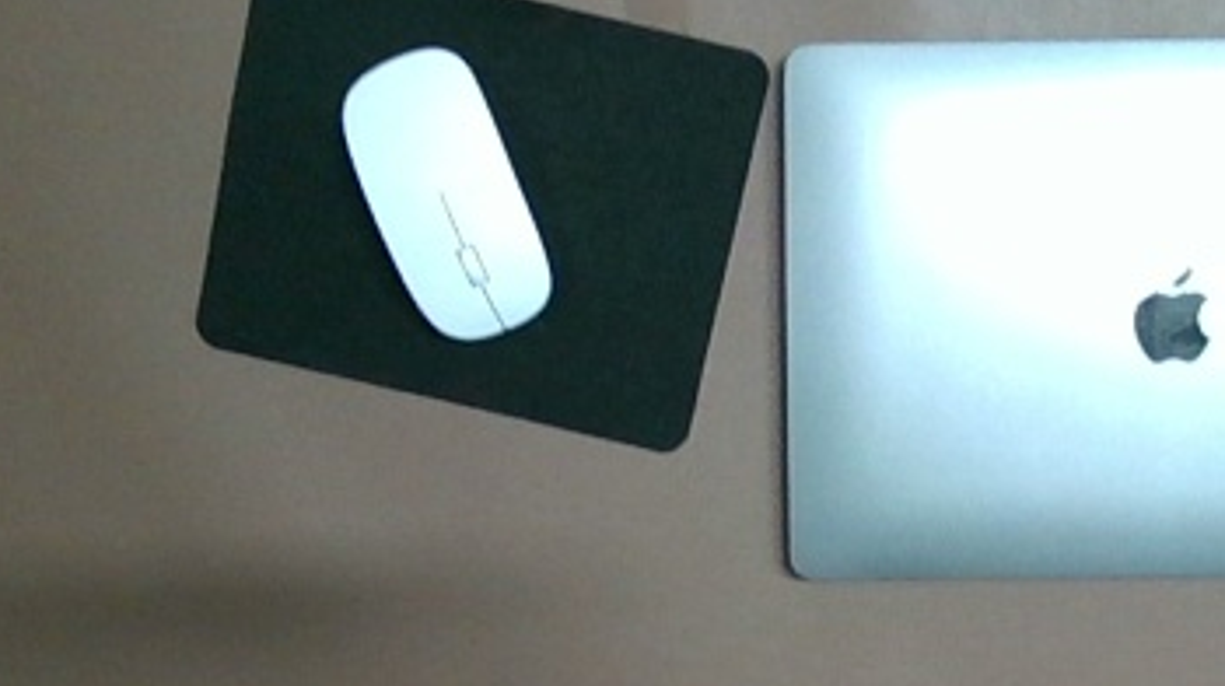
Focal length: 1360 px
- Distance, the laptop near (1146, 309) to the white mouse near (425, 138)? Roughly is fine.
- 289 millimetres.
- Not the length, the width: how wide is the white mouse? Roughly is fine.
- 55 millimetres.
- how long is the thing, the white mouse
Roughly is fine.
- 111 millimetres.
- Report the depth value at the laptop. Roughly is fine.
- 538 millimetres.
